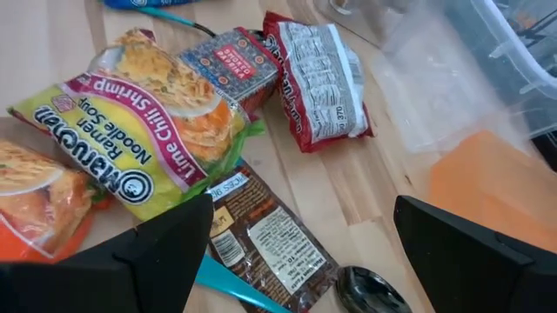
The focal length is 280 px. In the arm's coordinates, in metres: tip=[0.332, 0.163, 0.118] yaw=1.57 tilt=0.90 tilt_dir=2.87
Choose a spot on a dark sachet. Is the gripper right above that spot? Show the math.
Dark sachet: at (260, 239)
Going straight down, the gripper lands at: (240, 256)
Error right in the image ≈ 0.016 m
Error up in the image ≈ 0.013 m
Image right, in the arm's axes = (cos(yaw), sin(yaw)) = (cos(1.57), sin(1.57)) = (0.001, 1.000)
Image up, in the arm's axes = (-sin(yaw), cos(yaw)) = (-1.000, 0.001)
Move = error right * image right + error up * image up = 0.016 * (0.001, 1.000) + 0.013 * (-1.000, 0.001) = (-0.013, 0.016) m
Target = tip + move = (0.332, 0.163) + (-0.013, 0.016) = (0.319, 0.179) m
Distance to move = sqrt((-0.013)^2 + 0.016^2) = 0.021 m
Lined up (within 0.02 m)? 0.021 >= 0.02, so no
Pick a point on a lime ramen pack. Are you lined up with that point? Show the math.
Lime ramen pack: at (139, 130)
Going straight down, the gripper lands at: (240, 256)
Error right in the image ≈ -0.081 m
Error up in the image ≈ 0.070 m
Image right, in the arm's axes = (cos(yaw), sin(yaw)) = (cos(1.57), sin(1.57)) = (0.001, 1.000)
Image up, in the arm's axes = (-sin(yaw), cos(yaw)) = (-1.000, 0.001)
Move = error right * image right + error up * image up = -0.081 * (0.001, 1.000) + 0.070 * (-1.000, 0.001) = (-0.070, -0.081) m
Target = tip + move = (0.332, 0.163) + (-0.070, -0.081) = (0.262, 0.082) m
Distance to move = sqrt((-0.070)^2 + (-0.081)^2) = 0.107 m
Lined up (within 0.02 m)? 0.107 >= 0.02, so no
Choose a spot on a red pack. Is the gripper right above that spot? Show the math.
Red pack: at (318, 78)
Going straight down, the gripper lands at: (240, 256)
Error right in the image ≈ 0.055 m
Error up in the image ≈ 0.155 m
Image right, in the arm's axes = (cos(yaw), sin(yaw)) = (cos(1.57), sin(1.57)) = (0.001, 1.000)
Image up, in the arm's axes = (-sin(yaw), cos(yaw)) = (-1.000, 0.001)
Move = error right * image right + error up * image up = 0.055 * (0.001, 1.000) + 0.155 * (-1.000, 0.001) = (-0.155, 0.055) m
Target = tip + move = (0.332, 0.163) + (-0.155, 0.055) = (0.177, 0.218) m
Distance to move = sqrt((-0.155)^2 + 0.055^2) = 0.164 m
Lined up (within 0.02 m)? 0.164 >= 0.02, so no
